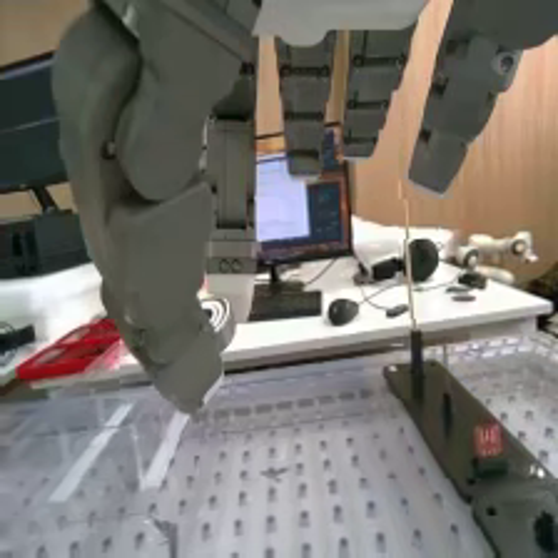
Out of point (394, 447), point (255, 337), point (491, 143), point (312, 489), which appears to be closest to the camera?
point (312, 489)

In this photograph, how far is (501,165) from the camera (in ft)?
8.553

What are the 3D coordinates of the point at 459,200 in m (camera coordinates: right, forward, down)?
(1.336, 2.564, -0.440)

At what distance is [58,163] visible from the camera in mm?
1131

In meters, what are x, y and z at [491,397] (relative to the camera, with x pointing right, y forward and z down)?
(0.216, 0.349, 0.093)

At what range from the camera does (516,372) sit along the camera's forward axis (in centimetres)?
38.3

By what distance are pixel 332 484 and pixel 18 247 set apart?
45.71 inches

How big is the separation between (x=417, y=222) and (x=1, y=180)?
2386 millimetres

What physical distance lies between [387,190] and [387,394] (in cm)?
226.2

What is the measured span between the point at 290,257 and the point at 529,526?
90.0 cm

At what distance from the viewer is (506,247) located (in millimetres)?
2442

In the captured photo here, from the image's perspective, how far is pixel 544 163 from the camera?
2.643 meters

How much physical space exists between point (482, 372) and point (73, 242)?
4.040 ft

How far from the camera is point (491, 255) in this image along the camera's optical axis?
2.521 metres

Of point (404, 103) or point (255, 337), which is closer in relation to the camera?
point (255, 337)

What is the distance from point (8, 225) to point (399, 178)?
88.84 inches

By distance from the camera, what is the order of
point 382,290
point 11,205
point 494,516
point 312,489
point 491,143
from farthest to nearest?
point 491,143
point 11,205
point 382,290
point 312,489
point 494,516

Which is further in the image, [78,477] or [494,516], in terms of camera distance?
[78,477]

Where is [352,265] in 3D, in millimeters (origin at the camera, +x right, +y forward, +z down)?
(266, 1302, -36)

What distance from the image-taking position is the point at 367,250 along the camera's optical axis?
1.141m

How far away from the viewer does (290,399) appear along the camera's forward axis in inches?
15.65

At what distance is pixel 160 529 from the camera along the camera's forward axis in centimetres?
25.3

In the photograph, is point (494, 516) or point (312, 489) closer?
point (494, 516)
